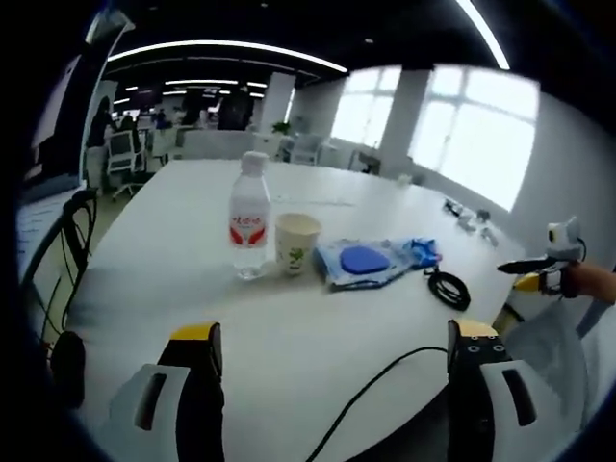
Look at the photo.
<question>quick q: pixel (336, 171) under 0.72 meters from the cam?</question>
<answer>no</answer>
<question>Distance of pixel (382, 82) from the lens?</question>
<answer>About 2.814 meters from the camera.</answer>
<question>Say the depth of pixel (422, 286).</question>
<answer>0.369 meters from the camera.</answer>
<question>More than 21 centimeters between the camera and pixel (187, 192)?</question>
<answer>yes</answer>
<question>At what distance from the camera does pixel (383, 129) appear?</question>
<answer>Roughly 2.990 meters.</answer>
